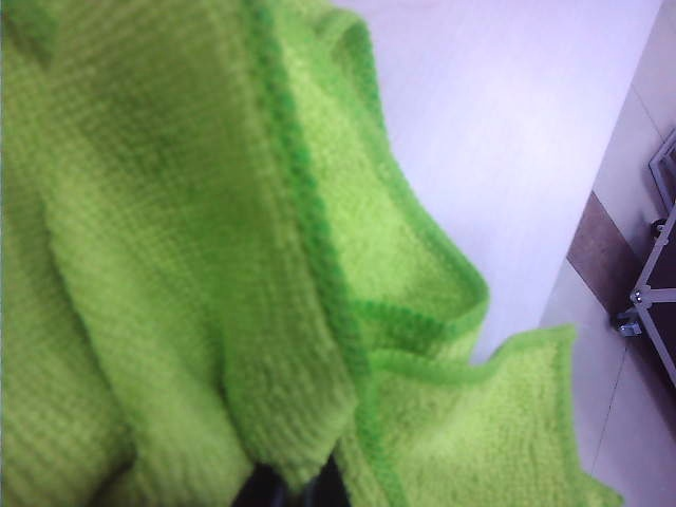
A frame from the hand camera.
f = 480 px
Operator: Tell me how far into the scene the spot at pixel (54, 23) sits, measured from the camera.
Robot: 2.8 in.
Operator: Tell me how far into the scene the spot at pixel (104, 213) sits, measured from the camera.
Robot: 3.0 in.
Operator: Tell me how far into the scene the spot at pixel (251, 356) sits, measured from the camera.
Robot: 3.0 in.
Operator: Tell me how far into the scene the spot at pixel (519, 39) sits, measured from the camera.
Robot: 6.9 in.
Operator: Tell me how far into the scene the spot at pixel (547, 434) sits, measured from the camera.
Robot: 4.8 in.
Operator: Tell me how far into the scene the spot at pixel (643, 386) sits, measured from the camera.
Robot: 64.8 in.
